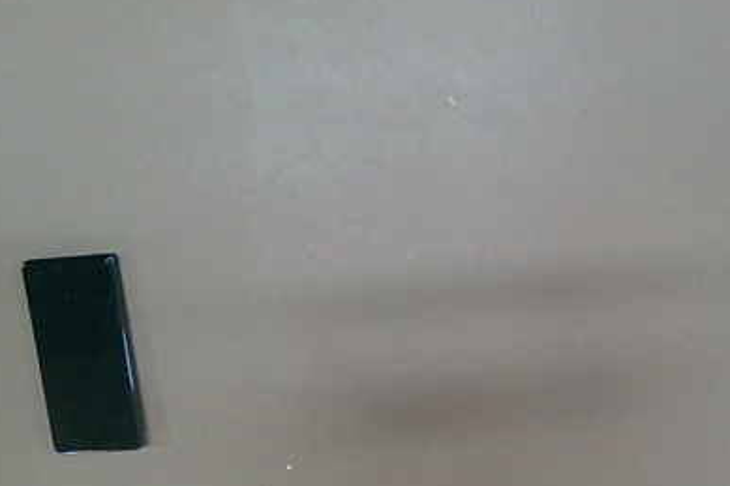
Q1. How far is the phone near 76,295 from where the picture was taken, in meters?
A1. roughly 0.557 meters

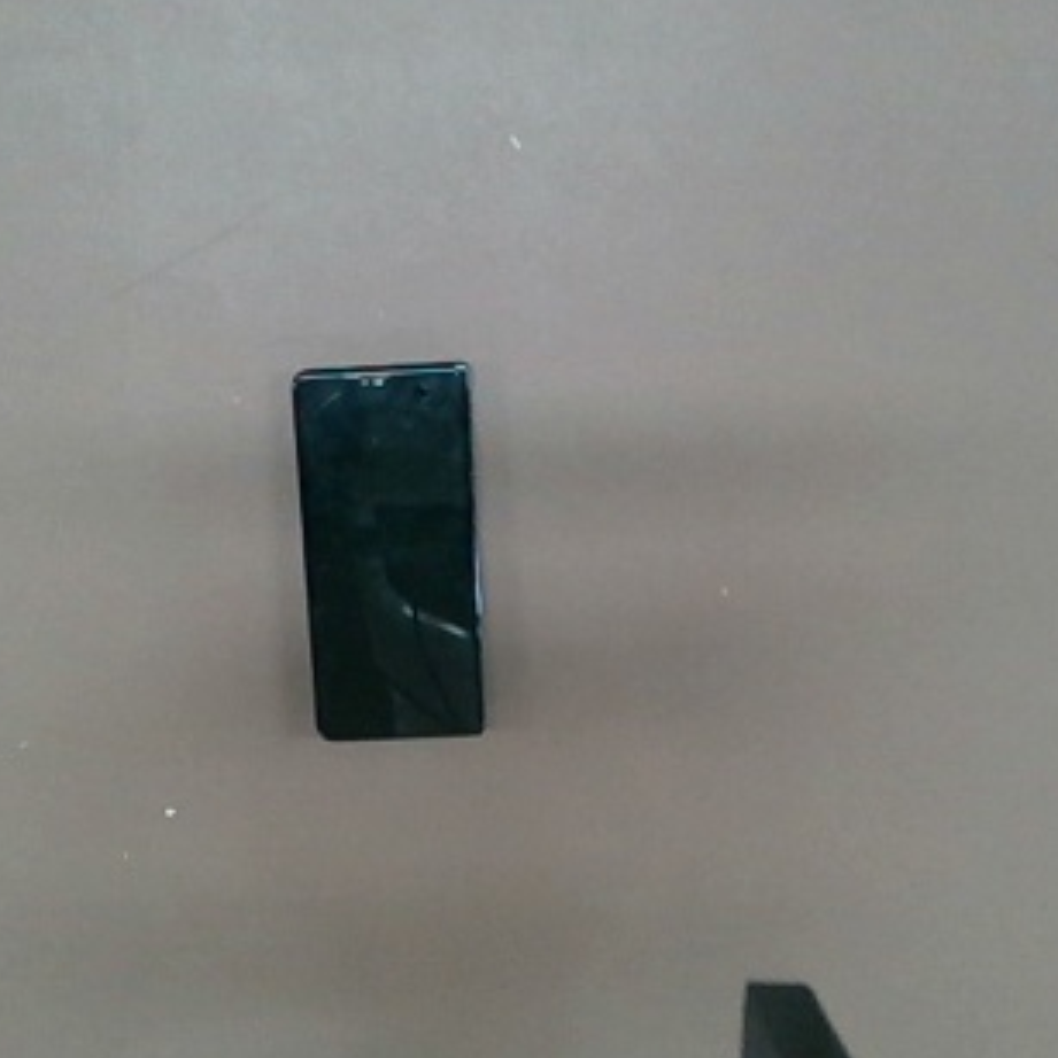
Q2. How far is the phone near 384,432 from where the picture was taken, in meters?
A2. roughly 0.538 meters

